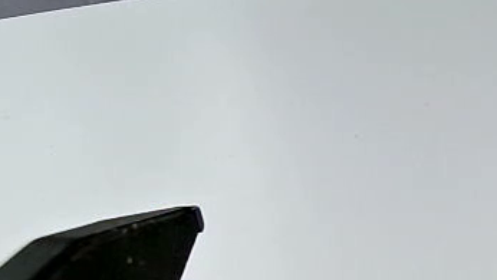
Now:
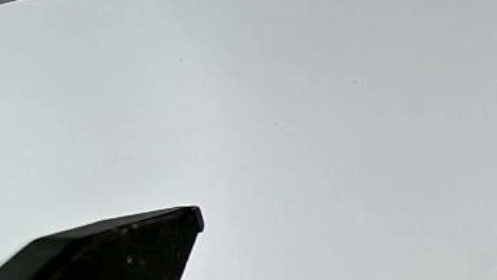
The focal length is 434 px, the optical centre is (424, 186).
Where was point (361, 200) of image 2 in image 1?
[433, 219]
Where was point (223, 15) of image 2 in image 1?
[302, 32]
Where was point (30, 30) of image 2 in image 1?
[124, 32]
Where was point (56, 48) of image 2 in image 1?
[149, 51]
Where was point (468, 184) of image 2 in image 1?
out of view
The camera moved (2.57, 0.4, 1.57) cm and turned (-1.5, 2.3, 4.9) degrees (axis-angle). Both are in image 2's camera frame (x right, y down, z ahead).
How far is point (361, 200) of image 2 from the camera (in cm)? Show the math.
Same point in image 1: (433, 219)
Lens distortion: small
With the camera's turn undone = (433, 219) rotated by (1.5, -2.3, -4.9) degrees = (418, 207)
Shift in x = 418 - 361 = 57 px
Pixels from centre = 418 - 424 = -6 px
Depth = (focal length * move right - pixels from centre * move ahead) / shift = (434 * 2.57 - (-6) * 1.57) / 57 = (1115.38 - (-9.42)) / 57 = 1124.8 / 57 = 19.7 cm
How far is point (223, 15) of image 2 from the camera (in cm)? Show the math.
Same point in image 1: (302, 32)
Lens distortion: small
With the camera's turn undone = (302, 32) rotated by (1.5, -2.3, -4.9) degrees = (268, 29)
Shift in x = 268 - 223 = 45 px
Pixels from centre = 268 - 424 = -156 px
Depth = (focal length * move right - pixels from centre * move ahead) / shift = (434 * 2.57 - (-156) * 1.57) / 45 = (1115.38 - (-244.92)) / 45 = 1360.3 / 45 = 30.2 cm
